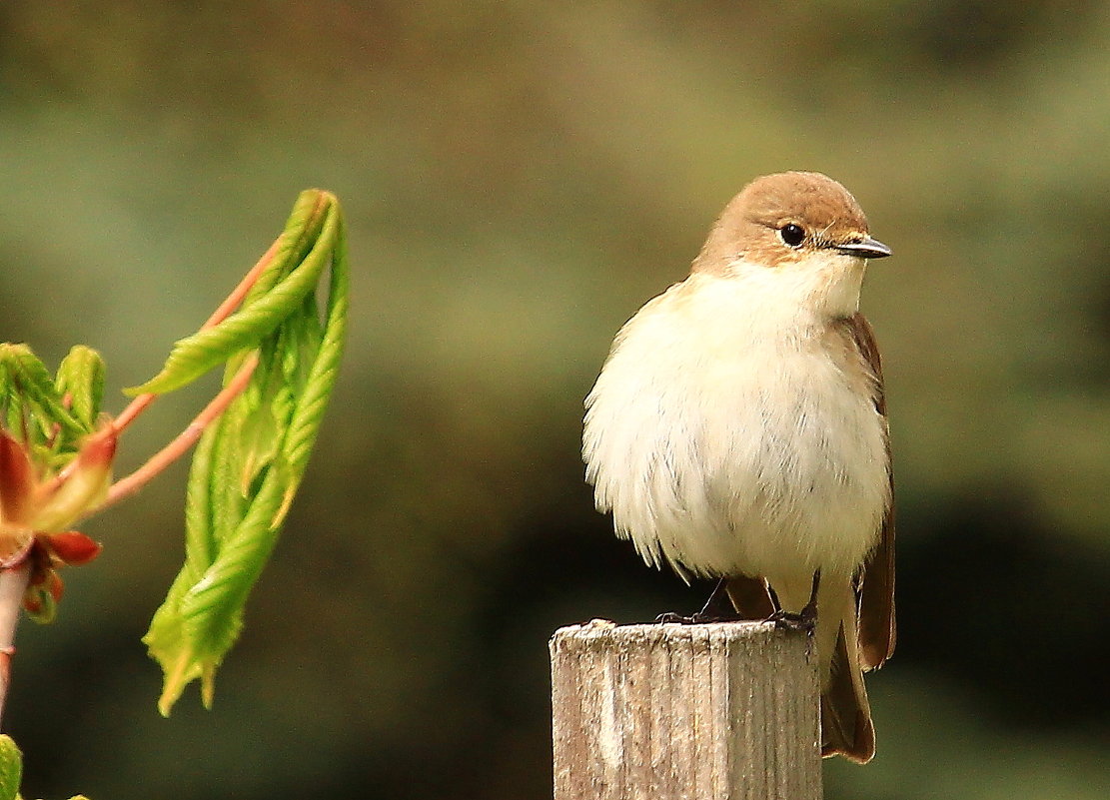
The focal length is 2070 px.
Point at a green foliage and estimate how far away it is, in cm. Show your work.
Location: (253, 439)
Edge pixels: (169, 710), (324, 196)
Size in pixels = √((324 - 169)² + (710 - 196)²) = 537 px
True size ≈ 9.5 cm
Depth = focal length × true size / size in pixels = 2070 × 9.5 / 537 = 36.6 cm
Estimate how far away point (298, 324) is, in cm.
37.1
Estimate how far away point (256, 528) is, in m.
0.361
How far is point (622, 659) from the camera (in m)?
0.480
